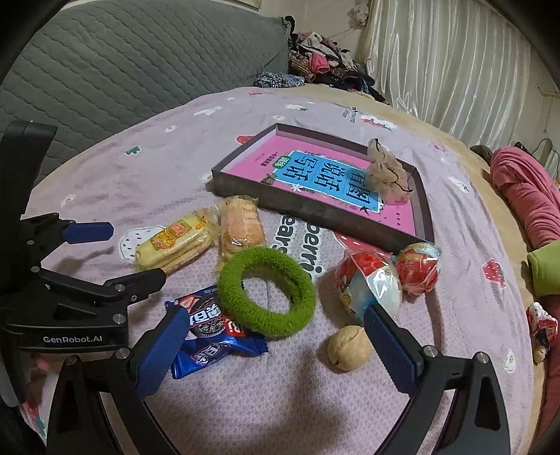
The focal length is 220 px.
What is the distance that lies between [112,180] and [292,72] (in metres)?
1.656

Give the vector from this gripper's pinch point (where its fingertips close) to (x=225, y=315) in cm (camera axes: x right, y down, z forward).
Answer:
(-3.9, 1.4, 1.7)

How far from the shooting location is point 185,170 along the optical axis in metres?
0.306

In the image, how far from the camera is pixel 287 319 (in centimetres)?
14.3

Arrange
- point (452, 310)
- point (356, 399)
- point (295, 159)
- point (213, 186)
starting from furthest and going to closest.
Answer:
1. point (295, 159)
2. point (213, 186)
3. point (452, 310)
4. point (356, 399)

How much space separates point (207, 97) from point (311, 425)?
841 millimetres

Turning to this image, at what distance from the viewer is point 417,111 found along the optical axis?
1.637m

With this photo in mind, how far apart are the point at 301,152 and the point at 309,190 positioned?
129 mm

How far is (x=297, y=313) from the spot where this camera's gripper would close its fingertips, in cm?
2.9

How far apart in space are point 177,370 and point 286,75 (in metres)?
1.522

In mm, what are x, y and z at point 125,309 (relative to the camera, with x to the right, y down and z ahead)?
(-84, 36, 93)

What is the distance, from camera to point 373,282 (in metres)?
0.142

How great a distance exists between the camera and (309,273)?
200 mm

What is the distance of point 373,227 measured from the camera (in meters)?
0.228

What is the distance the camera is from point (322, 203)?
236mm

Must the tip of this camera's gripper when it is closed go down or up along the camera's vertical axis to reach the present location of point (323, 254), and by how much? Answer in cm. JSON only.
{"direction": "up", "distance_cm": 2.6}

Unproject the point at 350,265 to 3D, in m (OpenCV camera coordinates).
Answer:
(0.055, 0.016, 0.157)

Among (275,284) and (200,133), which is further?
(200,133)

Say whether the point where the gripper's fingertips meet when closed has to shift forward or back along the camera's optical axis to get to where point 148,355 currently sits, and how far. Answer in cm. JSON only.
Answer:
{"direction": "back", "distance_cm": 6.5}

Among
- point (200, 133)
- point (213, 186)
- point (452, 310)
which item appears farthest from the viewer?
point (200, 133)

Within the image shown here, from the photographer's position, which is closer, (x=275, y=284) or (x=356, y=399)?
(x=356, y=399)

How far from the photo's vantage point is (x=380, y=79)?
157.9 cm

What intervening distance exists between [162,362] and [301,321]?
0.328 ft

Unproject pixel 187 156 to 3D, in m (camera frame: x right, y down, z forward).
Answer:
(-0.160, -0.155, 0.334)

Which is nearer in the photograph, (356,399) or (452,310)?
(356,399)

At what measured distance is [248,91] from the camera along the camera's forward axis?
0.698 meters

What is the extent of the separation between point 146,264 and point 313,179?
0.839 feet
